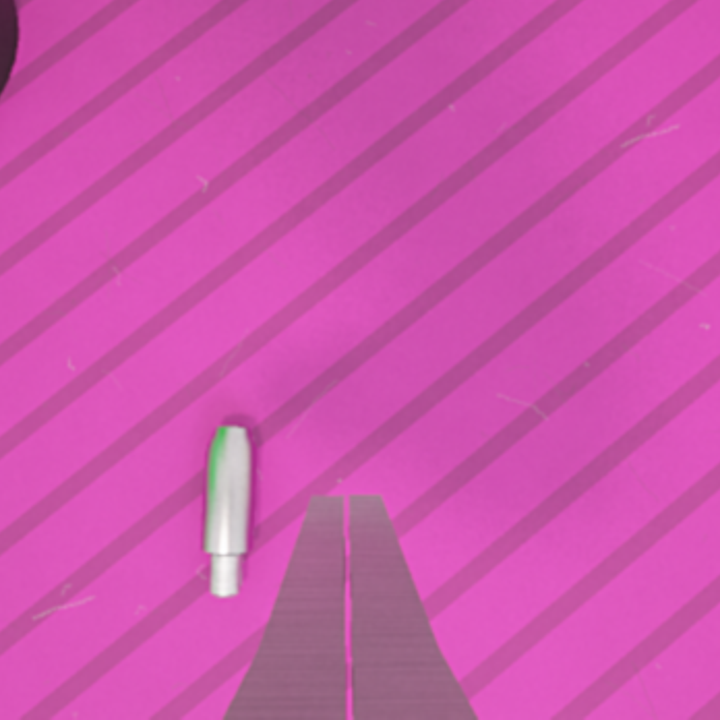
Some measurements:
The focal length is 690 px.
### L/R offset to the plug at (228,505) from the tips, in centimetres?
left by 3.5 centimetres

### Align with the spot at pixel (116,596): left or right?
left

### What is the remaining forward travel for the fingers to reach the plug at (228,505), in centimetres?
7.2 centimetres

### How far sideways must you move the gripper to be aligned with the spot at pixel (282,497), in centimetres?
left by 2.0 centimetres

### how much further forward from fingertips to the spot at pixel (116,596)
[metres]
0.077 metres

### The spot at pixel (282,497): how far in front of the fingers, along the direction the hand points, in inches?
3.4 inches

